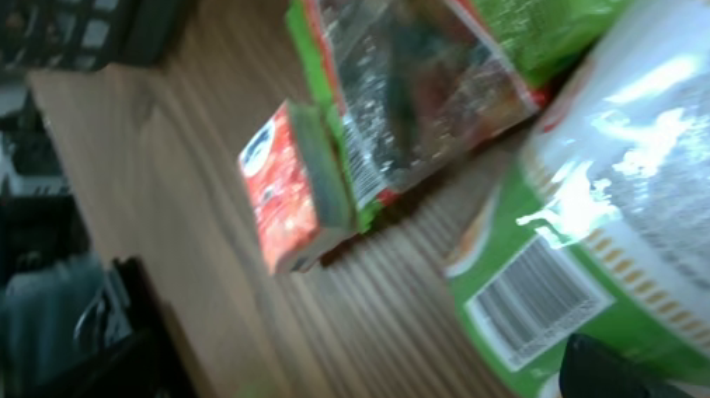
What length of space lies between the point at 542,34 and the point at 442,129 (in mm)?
50

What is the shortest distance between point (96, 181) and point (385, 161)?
1.213ft

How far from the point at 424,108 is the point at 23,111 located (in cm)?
272.1

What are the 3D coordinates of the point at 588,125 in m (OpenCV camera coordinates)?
(0.046, -0.015, 0.089)

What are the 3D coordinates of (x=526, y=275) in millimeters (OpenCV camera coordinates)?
(39, 17, 102)

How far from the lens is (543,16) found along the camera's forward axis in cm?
14.5

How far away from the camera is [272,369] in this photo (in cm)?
27.0

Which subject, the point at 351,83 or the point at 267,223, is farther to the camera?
the point at 267,223

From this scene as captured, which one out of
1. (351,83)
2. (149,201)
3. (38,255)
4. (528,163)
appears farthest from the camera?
(38,255)

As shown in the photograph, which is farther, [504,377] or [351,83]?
[351,83]

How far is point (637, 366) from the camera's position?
76mm

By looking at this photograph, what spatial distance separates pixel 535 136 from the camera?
4.36 inches

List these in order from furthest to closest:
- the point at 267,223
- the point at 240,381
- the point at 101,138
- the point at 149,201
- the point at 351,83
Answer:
the point at 101,138 → the point at 149,201 → the point at 240,381 → the point at 267,223 → the point at 351,83

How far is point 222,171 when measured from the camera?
0.306 m

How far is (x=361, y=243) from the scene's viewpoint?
0.746 feet

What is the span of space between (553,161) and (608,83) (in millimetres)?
19

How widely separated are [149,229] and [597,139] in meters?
0.360

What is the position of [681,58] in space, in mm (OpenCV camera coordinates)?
(55, -24, 74)

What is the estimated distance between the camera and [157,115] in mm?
365

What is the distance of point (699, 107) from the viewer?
7.2cm

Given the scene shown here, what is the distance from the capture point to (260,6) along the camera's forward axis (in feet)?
0.923

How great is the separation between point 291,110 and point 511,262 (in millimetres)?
148

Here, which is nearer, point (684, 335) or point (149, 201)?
point (684, 335)
